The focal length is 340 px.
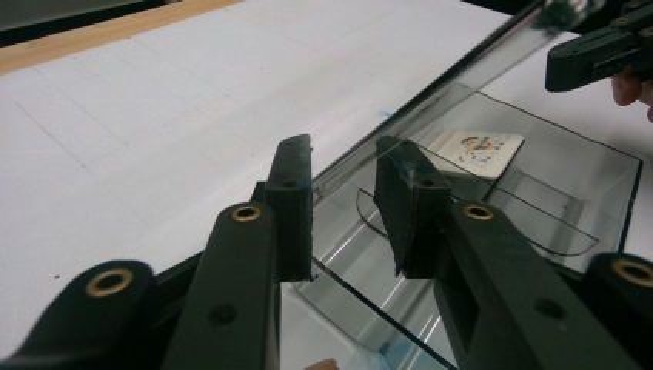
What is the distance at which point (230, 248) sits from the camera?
0.066 metres

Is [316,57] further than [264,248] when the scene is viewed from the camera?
Yes

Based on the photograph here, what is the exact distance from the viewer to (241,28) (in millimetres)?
381

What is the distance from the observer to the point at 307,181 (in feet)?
0.276

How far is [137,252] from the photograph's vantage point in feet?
0.600

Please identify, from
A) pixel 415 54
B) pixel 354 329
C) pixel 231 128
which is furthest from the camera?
pixel 415 54

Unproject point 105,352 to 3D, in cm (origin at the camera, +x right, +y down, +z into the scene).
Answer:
(-3.1, 2.3, 4.6)

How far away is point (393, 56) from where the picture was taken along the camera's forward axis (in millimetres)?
364

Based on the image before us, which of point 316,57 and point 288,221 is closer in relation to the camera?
point 288,221

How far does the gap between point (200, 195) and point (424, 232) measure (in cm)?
17.1

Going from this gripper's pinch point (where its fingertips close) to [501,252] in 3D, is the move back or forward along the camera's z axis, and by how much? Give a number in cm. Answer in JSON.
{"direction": "back", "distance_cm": 4.7}

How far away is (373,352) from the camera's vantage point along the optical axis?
158mm

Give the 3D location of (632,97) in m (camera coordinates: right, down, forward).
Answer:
(0.192, -0.055, 0.209)

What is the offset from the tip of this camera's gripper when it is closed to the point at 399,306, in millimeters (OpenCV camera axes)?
(33, 67, 66)

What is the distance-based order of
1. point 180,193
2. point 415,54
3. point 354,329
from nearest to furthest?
point 354,329, point 180,193, point 415,54

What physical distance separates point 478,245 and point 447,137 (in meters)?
0.225

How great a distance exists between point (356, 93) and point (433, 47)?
0.149m

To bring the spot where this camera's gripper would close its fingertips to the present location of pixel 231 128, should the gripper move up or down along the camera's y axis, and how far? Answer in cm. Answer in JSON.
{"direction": "up", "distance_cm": 3.9}

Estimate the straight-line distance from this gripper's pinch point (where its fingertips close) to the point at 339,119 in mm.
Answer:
178

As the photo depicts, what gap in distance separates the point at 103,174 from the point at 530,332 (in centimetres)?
24.8

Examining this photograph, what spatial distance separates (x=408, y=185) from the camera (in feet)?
0.255

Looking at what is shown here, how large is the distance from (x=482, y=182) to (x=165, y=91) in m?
0.261

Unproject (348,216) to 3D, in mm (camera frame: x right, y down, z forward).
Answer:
(14, 20, 210)

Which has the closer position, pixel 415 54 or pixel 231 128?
pixel 231 128

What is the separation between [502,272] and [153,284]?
6.2 cm

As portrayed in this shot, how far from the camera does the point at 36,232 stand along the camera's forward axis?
0.187m

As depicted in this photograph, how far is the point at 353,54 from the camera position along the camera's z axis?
358mm
